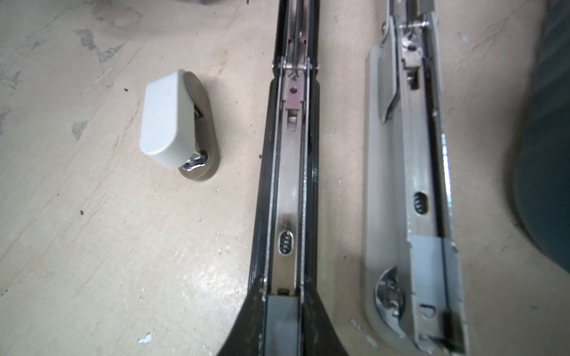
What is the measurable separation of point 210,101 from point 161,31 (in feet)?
0.30

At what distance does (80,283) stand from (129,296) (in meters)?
0.04

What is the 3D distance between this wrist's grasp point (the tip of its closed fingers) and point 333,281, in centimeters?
3.2

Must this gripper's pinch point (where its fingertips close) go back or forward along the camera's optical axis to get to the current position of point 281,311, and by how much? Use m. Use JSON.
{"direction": "back", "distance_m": 0.020}

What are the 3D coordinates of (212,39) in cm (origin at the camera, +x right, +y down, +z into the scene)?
(-5.6, -10.3, 16.2)

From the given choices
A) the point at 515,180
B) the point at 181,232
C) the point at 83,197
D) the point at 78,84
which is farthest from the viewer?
the point at 78,84

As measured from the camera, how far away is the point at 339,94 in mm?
129

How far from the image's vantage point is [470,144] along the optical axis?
107mm

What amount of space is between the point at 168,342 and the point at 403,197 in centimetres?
14.9

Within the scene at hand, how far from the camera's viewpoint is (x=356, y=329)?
101 mm

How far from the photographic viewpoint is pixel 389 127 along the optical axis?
0.11m

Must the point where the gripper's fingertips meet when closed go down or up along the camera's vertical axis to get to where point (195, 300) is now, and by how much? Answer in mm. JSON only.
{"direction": "down", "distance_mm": 20}

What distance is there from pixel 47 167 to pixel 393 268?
26.8cm

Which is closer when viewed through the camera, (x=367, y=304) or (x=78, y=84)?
(x=367, y=304)

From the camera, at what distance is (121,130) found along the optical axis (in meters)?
0.16

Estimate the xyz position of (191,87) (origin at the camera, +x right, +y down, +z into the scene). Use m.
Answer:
(-0.057, -0.052, 0.127)

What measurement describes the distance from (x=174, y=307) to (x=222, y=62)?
161 mm

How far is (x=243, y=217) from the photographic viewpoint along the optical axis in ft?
0.41

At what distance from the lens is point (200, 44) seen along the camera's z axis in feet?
0.54

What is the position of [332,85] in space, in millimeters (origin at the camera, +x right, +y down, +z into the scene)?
(33, -55, 132)

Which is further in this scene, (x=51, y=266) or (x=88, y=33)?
(x=88, y=33)

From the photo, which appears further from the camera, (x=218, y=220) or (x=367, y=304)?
(x=218, y=220)

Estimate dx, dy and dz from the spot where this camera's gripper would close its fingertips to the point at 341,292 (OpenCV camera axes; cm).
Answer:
(3.3, 0.7, 1.1)

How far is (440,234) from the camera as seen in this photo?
78mm

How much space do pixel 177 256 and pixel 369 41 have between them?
0.18 m

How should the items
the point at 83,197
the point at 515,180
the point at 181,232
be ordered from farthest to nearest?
the point at 83,197 → the point at 181,232 → the point at 515,180

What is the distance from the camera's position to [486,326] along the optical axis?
9.1 cm
